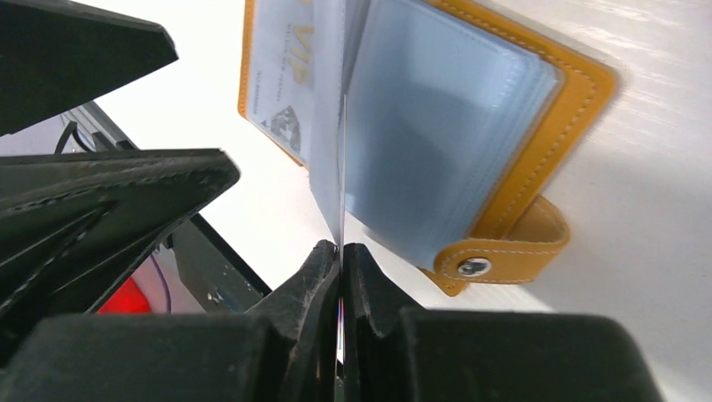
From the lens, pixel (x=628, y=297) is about 12.0 cm away.
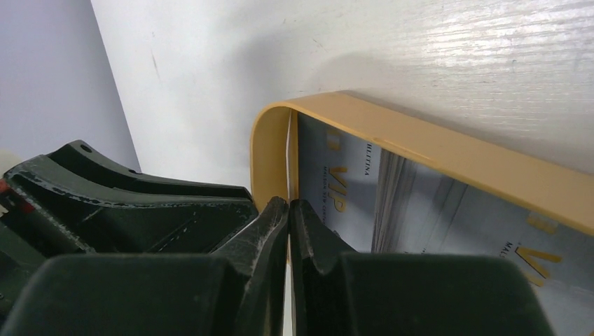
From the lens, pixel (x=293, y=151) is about 18.6 cm away.
